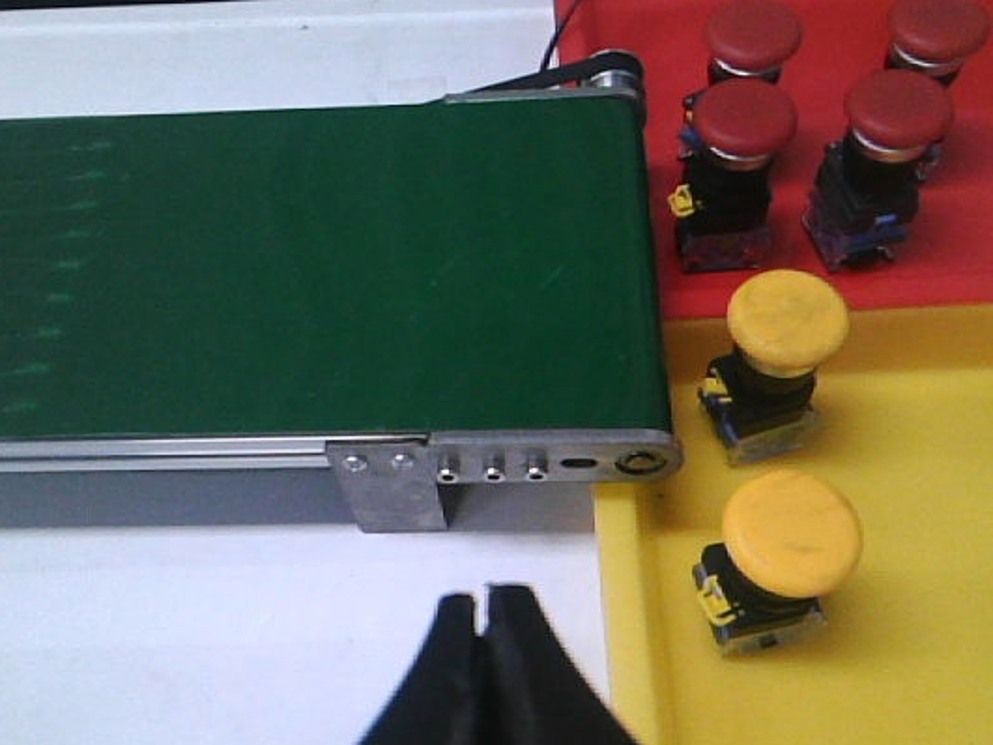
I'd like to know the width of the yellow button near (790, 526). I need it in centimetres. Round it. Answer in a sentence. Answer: A gripper closing on the yellow button near (790, 526) needs an opening of about 4 centimetres.
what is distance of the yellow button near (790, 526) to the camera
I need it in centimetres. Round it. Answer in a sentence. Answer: The z-distance from the camera to the yellow button near (790, 526) is 26 centimetres.
